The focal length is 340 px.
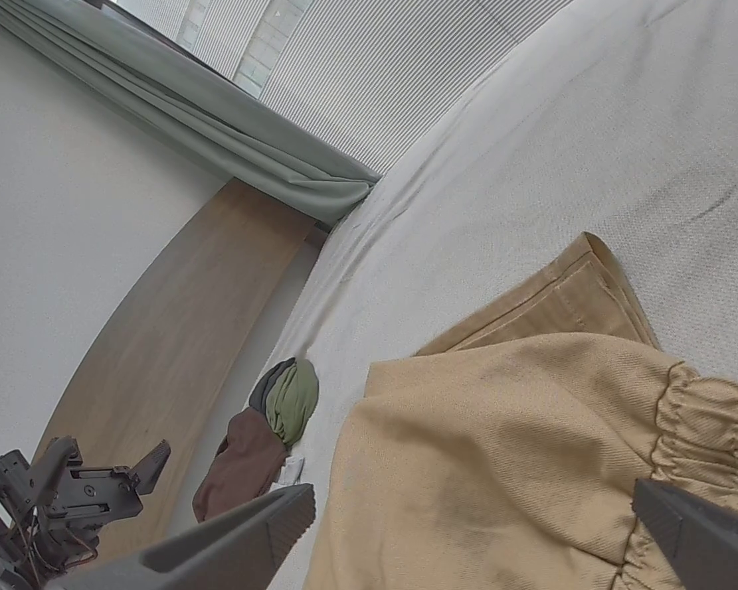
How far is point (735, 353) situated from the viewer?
6.9cm

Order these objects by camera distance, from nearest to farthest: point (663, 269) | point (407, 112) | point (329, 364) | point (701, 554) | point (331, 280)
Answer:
point (701, 554), point (663, 269), point (329, 364), point (331, 280), point (407, 112)

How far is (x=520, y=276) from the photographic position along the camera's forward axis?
0.670ft

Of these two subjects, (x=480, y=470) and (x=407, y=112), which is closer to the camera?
(x=480, y=470)

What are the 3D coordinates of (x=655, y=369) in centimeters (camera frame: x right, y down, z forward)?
(8.9, 2.3, 8.2)

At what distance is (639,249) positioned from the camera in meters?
0.128

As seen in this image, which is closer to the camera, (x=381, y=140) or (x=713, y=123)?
(x=713, y=123)

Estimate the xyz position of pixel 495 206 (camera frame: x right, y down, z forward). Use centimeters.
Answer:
(11.1, -8.2, 29.3)

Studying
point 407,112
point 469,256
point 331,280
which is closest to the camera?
point 469,256

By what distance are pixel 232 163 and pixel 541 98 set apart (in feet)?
3.873

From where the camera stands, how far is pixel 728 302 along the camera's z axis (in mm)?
78

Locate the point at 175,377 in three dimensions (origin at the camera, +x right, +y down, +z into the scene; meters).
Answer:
(-0.557, 0.219, 0.947)

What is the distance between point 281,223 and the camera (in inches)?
54.67

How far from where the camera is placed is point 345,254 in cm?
80.7

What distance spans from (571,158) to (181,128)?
55.79 inches

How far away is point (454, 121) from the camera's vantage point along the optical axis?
2.459 feet

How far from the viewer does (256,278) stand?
1.232m

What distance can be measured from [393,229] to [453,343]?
398 mm

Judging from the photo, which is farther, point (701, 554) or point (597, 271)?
point (597, 271)

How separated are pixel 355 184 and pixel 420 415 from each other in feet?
3.948

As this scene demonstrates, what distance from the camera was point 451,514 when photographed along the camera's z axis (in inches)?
4.84

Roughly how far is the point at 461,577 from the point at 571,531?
5.0cm

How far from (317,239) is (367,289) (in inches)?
38.96
